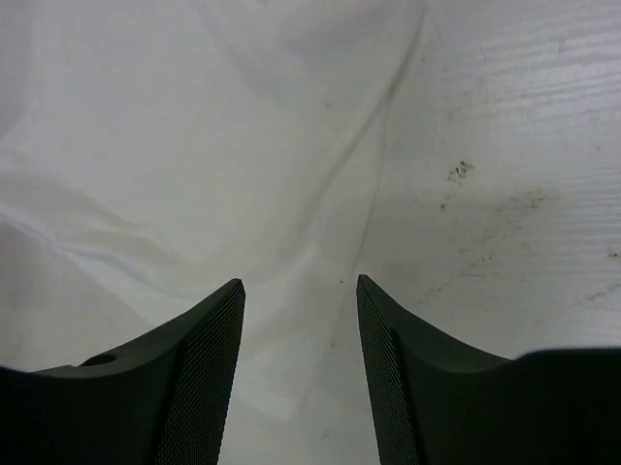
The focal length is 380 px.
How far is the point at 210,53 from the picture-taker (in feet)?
0.73

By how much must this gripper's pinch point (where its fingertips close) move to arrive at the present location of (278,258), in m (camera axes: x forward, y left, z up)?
(0.077, 0.015, 0.006)

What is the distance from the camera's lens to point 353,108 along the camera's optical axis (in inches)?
7.47

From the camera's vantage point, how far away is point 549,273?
0.16 metres

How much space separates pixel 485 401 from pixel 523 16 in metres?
0.16

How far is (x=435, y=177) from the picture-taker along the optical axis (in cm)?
17.7

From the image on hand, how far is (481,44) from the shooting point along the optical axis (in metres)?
0.16

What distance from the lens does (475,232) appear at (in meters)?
0.17

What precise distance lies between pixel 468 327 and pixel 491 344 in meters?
0.01

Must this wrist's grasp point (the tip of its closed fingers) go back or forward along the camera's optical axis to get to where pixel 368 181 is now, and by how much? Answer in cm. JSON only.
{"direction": "forward", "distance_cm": 4.4}

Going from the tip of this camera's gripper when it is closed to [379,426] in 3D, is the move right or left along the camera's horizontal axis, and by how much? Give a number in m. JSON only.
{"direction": "right", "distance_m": 0.024}

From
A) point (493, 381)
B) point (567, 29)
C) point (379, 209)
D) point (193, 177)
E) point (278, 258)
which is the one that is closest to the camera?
point (493, 381)

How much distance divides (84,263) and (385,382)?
310mm

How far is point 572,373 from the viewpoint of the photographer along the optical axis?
3.2 cm

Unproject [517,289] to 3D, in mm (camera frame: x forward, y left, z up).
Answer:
(169, -92, -24)

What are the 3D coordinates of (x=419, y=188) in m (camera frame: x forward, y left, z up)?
(0.181, -0.051, 0.023)

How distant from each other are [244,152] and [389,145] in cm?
8.8

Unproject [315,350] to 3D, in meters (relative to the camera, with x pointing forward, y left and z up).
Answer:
(0.226, -0.002, -0.068)

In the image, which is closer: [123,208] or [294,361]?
[294,361]

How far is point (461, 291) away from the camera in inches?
7.11

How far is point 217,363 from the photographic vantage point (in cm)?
11.1

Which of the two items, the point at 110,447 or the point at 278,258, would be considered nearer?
the point at 110,447

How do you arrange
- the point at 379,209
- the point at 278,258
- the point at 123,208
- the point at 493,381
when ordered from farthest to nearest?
1. the point at 123,208
2. the point at 278,258
3. the point at 379,209
4. the point at 493,381

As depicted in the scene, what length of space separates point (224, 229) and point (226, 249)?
0.01 metres

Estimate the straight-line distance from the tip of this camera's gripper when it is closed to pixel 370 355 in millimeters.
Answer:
40

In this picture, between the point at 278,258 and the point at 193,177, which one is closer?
the point at 278,258

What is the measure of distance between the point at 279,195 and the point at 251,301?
0.236 feet
